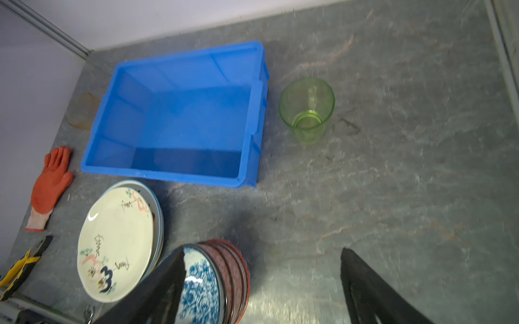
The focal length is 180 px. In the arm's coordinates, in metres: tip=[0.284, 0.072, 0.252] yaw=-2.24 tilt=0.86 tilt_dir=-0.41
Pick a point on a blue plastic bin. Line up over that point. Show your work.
Blue plastic bin: at (177, 127)
Where the gripper would land: (299, 237)
Error right in the picture ≈ -0.278 m
Error up in the picture ≈ 0.231 m
Picture right, in the arm's axes = (cos(yaw), sin(yaw)) = (cos(-2.24), sin(-2.24)) = (-0.620, -0.784)
Picture up, in the arm's axes = (-sin(yaw), cos(yaw)) = (0.784, -0.620)
Move = error right × picture right + error up × picture up = -0.278 × (-0.620, -0.784) + 0.231 × (0.784, -0.620) = (0.353, 0.075) m
Goal = tip + move = (0.284, 0.072) + (0.353, 0.075) = (0.637, 0.147) m
Length of the move = √(0.353² + 0.075²) = 0.361 m
Lined up before moving (within 0.02 m)? 0.361 ≥ 0.02, so no
